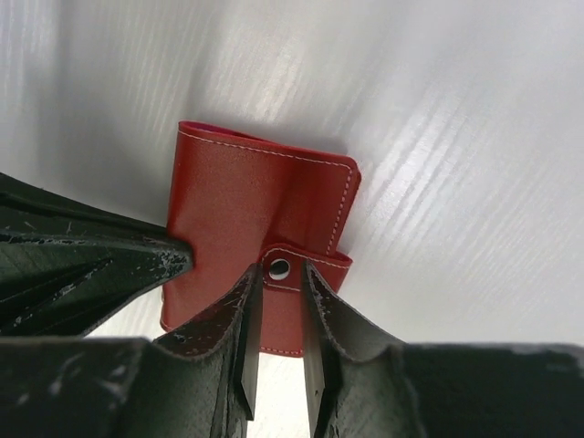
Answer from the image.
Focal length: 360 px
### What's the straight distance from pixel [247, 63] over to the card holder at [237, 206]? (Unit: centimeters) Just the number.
5.9

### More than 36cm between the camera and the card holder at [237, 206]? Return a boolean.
False

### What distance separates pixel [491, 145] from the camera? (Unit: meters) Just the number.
0.146

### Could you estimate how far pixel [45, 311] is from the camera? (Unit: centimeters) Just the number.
13.4

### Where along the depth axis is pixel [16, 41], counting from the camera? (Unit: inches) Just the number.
5.9

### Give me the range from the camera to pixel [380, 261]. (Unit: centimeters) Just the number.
17.2

